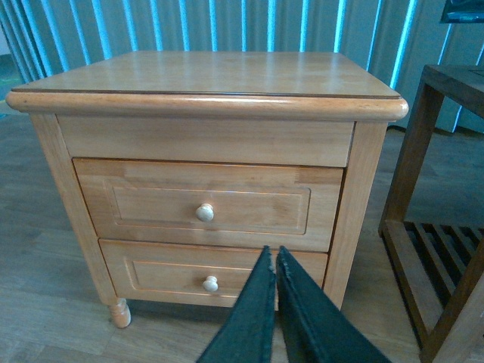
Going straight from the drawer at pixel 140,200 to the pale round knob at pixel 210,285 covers 18.5 cm.
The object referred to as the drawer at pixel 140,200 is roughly 36.8 cm long.
